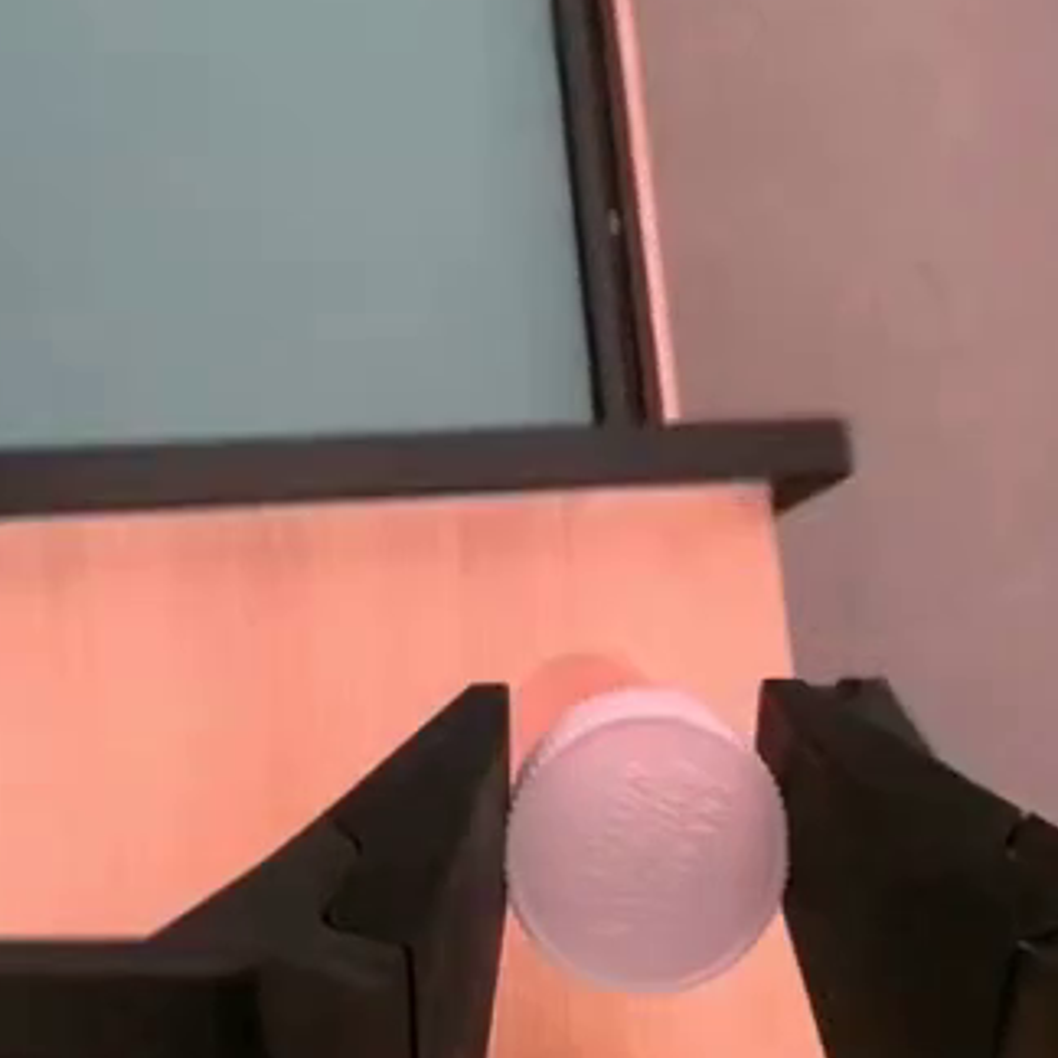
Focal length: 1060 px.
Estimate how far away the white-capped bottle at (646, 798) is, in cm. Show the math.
Physical size ≈ 2.7 cm
Opposite edges: (646, 690), (646, 991)
Size in the image = 991 − 690 = 301 px
Distance from the camera = focal length × physical size ÷ size in the image = 1060 × 2.7 ÷ 301 = 9.5 cm
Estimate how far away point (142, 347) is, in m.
0.352
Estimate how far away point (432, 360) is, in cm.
36.9
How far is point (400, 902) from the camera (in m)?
0.062
